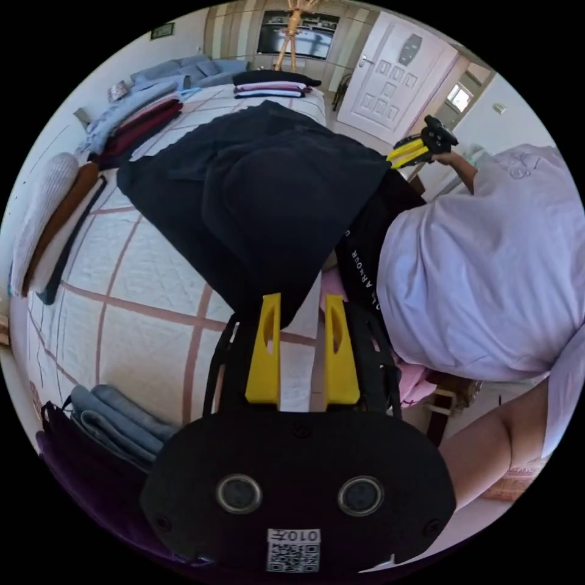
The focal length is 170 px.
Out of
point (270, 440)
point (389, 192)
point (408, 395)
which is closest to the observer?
point (270, 440)

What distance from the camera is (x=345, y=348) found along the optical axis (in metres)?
0.081

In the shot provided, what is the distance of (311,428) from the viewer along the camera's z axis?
0.046 metres

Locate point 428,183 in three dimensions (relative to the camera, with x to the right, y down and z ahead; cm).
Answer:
(119.2, -102.2, 101.4)

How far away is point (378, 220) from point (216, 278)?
1.120ft

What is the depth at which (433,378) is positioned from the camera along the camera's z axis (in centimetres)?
25.3

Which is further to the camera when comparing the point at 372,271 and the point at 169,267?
the point at 372,271

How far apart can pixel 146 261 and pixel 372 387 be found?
308 millimetres

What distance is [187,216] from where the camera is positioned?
0.219 metres

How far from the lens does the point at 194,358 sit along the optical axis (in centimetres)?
18.3

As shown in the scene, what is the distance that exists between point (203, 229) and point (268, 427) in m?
0.254

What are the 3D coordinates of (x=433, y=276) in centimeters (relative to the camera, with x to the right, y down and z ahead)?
(21.9, -3.5, 21.4)

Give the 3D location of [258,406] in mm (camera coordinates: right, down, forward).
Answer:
(-15, 44, 61)

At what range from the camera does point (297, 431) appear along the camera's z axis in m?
0.048

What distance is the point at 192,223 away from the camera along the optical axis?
0.217m

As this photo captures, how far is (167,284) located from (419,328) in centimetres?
39.0

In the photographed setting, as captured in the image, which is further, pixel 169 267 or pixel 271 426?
pixel 169 267

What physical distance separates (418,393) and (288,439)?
38.1cm

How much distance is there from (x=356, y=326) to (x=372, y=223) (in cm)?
32.5

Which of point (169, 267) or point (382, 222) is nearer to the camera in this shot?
point (169, 267)

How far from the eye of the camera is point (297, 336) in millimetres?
231

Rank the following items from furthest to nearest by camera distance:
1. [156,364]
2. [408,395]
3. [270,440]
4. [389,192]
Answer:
[389,192] → [408,395] → [156,364] → [270,440]

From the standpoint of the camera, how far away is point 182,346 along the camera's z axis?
0.183 meters
